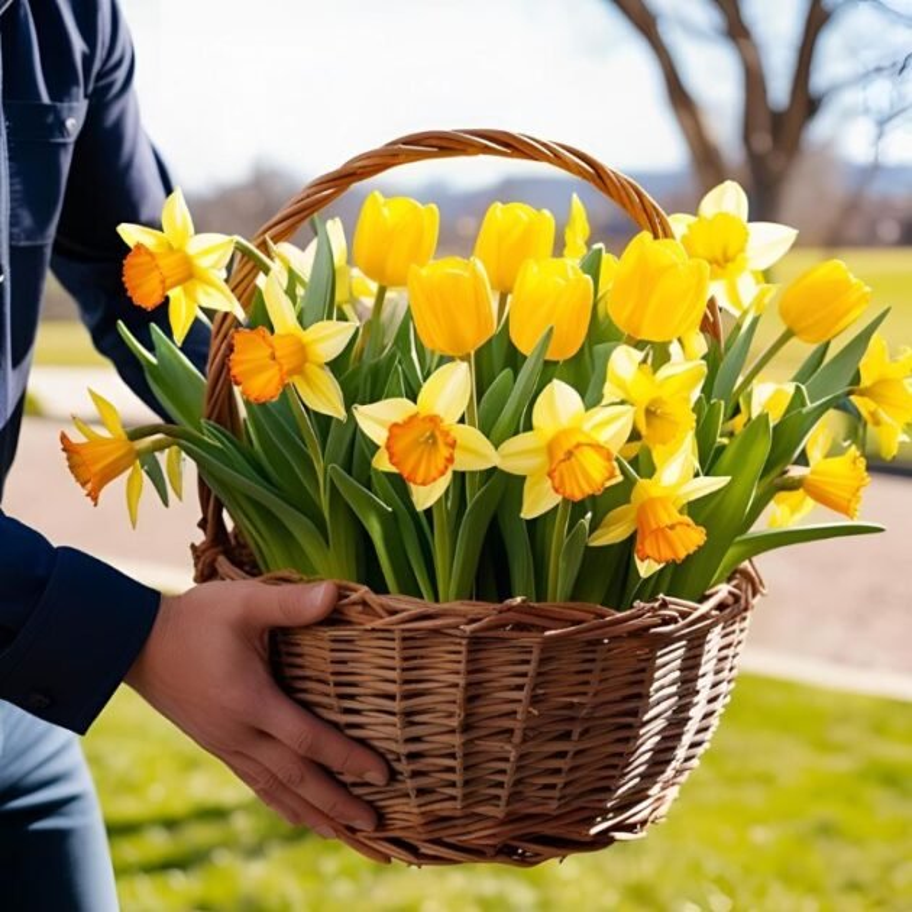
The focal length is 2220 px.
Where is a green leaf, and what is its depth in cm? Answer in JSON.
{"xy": [786, 540], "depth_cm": 134.2}
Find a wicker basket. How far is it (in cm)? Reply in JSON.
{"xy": [507, 669], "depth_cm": 125.4}
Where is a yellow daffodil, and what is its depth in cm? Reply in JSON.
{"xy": [177, 267], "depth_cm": 132.2}
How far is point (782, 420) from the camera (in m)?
1.34
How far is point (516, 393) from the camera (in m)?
1.25
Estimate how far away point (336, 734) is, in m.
1.30
